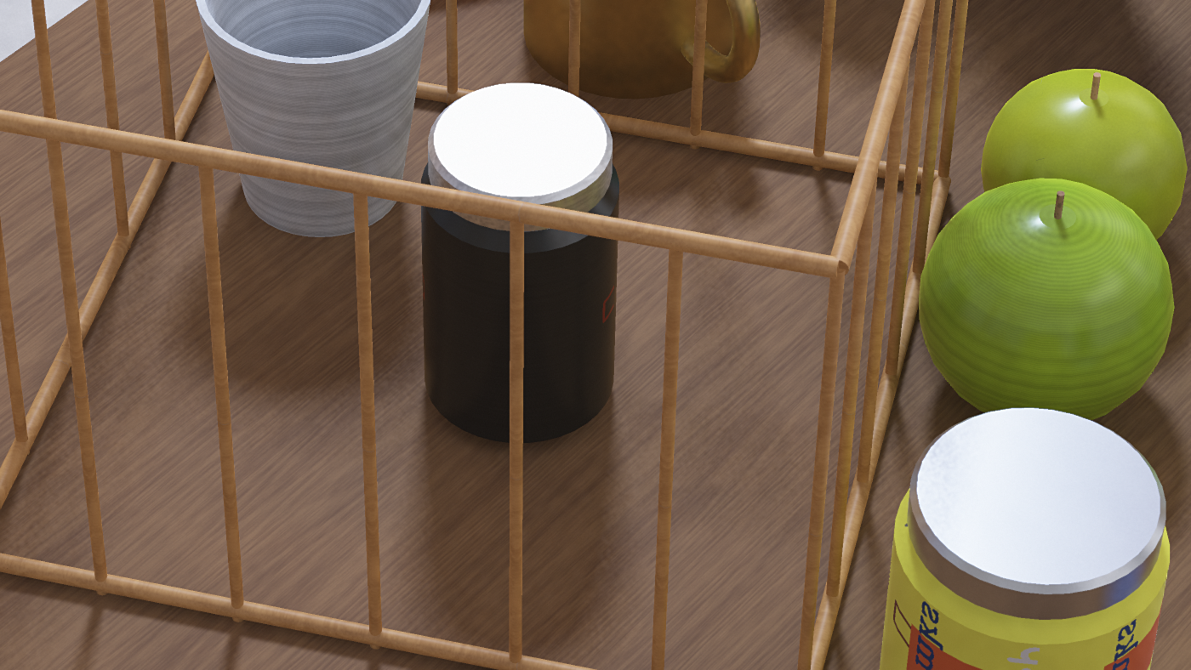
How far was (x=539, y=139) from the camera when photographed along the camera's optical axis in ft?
3.92

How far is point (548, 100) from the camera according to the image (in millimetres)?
1209

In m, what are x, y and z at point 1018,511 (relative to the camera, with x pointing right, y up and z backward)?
(0.123, -0.051, -1.095)

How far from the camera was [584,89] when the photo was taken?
138.4 cm

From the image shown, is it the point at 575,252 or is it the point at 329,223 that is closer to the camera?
the point at 575,252

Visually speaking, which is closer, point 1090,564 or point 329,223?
point 1090,564

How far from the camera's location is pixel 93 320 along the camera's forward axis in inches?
50.75

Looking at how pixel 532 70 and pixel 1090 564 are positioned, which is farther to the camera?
pixel 532 70

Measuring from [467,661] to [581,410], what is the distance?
0.11m

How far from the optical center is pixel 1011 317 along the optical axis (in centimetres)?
121.3

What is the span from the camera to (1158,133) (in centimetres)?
128.5

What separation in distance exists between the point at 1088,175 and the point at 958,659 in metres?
0.24

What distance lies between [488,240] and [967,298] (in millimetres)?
159

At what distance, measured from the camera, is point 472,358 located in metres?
1.22

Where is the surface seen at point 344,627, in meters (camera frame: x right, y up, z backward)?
(-0.079, -0.092, -1.186)

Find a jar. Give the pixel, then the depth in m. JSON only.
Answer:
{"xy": [560, 266], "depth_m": 1.194}

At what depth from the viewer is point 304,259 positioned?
1317 millimetres
